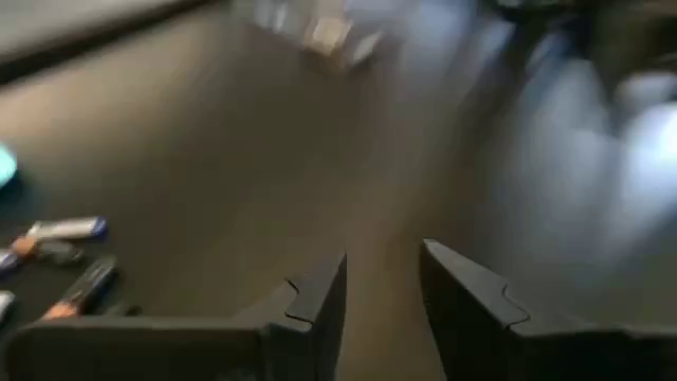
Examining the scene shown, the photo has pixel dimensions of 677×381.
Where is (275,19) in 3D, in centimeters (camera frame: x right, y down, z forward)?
(-9.5, -25.0, 48.7)

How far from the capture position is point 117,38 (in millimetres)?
414

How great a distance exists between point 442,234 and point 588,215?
152 mm

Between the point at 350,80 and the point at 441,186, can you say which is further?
the point at 350,80

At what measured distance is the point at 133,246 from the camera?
0.833 feet

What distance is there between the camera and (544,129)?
397 mm

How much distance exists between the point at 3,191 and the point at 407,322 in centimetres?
33.1

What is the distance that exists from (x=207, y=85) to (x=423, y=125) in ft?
0.804

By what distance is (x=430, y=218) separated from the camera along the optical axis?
0.301 metres

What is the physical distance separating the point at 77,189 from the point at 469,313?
0.322 meters

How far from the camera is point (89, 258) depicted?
24.5 cm

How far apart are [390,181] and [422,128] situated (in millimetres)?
89

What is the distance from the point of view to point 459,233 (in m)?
0.295

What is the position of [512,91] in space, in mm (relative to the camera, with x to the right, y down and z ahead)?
(220, -133, 439)

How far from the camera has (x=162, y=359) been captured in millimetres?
36

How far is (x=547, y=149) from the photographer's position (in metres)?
0.375

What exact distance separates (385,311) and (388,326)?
10 mm

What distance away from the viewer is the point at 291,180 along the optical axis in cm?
31.1

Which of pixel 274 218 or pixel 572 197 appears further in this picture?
pixel 572 197

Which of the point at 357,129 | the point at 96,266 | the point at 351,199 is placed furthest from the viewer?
the point at 357,129

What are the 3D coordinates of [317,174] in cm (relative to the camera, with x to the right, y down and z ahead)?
(-2.2, -1.9, 31.9)

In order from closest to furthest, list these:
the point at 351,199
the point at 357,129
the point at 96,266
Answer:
the point at 96,266 < the point at 351,199 < the point at 357,129

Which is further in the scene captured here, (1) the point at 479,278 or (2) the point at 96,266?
(2) the point at 96,266
